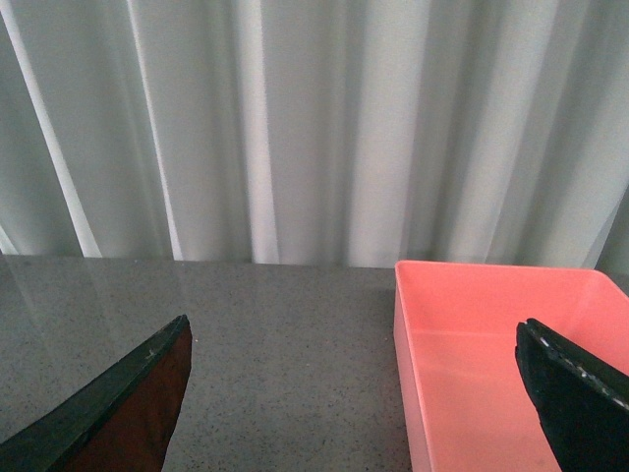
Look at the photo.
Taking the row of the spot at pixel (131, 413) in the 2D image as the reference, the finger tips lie above it.
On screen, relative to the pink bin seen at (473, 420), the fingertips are higher.
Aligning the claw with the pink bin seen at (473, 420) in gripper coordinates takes 16 centimeters to the right and 30 centimeters down.
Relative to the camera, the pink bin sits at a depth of 41 centimeters.
